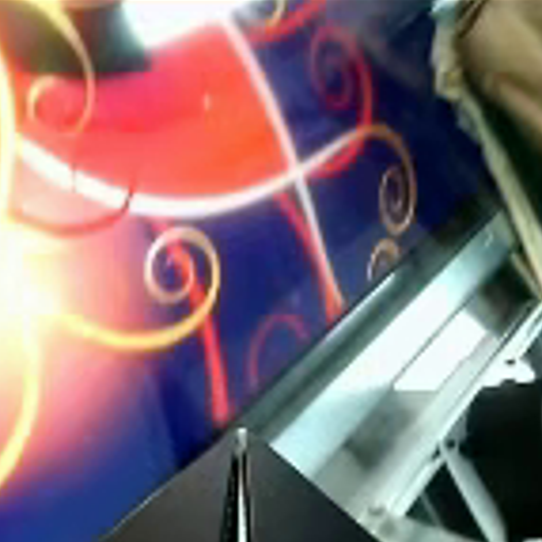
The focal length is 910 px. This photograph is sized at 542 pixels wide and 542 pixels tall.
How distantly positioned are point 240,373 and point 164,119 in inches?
7.27

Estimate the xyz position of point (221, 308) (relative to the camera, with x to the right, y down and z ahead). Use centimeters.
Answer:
(-3.4, 2.7, 63.7)

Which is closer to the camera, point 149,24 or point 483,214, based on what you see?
point 149,24

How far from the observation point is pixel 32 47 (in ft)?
1.873

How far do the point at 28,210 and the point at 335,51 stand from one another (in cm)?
35.0

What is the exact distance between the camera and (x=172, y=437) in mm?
586

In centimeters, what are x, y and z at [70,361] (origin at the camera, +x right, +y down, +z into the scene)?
(-12.0, 5.4, 53.9)

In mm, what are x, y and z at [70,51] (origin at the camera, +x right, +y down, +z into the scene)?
(-129, -141, 590)

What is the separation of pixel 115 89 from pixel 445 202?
14.37 inches

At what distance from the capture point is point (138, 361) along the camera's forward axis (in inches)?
22.75

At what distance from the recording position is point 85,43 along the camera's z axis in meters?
0.601

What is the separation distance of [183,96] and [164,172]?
2.48 inches

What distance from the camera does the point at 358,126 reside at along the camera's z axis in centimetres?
78.7

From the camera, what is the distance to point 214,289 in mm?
636

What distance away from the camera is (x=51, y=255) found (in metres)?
0.548

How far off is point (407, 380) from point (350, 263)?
0.109 meters

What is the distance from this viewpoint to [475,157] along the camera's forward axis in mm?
907

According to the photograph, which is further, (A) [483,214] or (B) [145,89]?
(A) [483,214]

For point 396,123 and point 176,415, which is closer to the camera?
point 176,415

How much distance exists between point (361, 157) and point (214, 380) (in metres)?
0.263

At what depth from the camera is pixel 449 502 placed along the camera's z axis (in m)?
0.738
